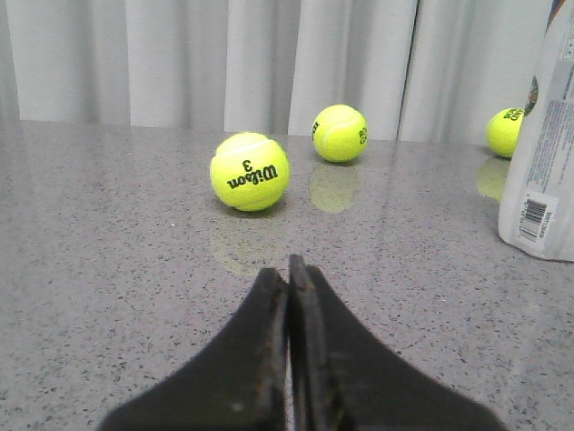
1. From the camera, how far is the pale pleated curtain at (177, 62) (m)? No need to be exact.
0.61 m.
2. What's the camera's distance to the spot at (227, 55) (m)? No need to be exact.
0.60 m.
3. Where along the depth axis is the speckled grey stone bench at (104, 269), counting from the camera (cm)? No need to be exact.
30 cm.
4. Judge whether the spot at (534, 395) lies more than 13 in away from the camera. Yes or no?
No.
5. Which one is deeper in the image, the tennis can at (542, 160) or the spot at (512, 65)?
The spot at (512, 65).
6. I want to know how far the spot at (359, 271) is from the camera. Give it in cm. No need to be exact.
31 cm.
